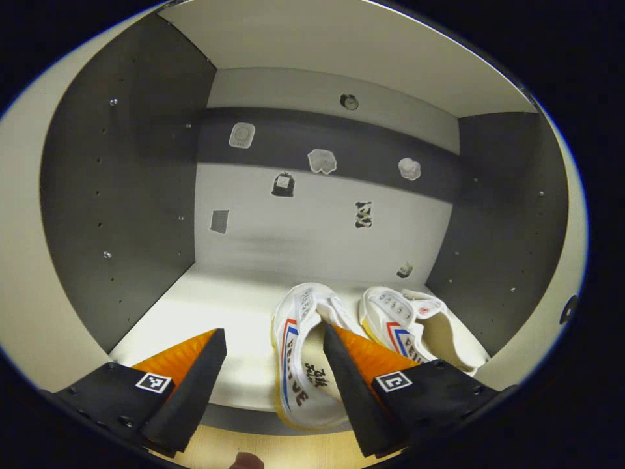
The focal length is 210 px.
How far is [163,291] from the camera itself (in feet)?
0.789

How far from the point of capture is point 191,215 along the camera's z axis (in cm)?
31.4

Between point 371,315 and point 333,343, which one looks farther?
point 371,315

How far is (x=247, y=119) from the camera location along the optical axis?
28.2 cm

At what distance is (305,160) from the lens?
0.321 m

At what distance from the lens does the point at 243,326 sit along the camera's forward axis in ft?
0.760

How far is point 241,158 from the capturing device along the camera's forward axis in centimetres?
30.7

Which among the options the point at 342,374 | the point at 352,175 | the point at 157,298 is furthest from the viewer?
the point at 352,175

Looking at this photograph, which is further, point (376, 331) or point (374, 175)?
point (374, 175)

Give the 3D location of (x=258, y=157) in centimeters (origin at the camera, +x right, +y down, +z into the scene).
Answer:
(-8.3, -14.4, 31.0)

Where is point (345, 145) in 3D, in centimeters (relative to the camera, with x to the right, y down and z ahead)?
(6.1, -16.7, 31.8)

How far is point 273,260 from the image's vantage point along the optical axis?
0.381 m

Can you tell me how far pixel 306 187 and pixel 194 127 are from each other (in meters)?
0.218

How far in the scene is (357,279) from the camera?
0.415 meters

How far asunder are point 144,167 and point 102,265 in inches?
5.07

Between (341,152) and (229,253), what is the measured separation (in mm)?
286

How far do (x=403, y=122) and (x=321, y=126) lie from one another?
0.160 meters

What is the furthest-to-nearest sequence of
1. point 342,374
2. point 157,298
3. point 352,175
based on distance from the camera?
1. point 352,175
2. point 157,298
3. point 342,374

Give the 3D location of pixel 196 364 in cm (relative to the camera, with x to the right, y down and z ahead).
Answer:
(-5.7, 8.0, 7.8)

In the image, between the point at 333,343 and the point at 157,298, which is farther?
the point at 157,298

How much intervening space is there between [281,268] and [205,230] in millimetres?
166

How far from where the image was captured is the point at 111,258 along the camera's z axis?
12.8 centimetres

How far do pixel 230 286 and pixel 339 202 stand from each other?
0.802 ft
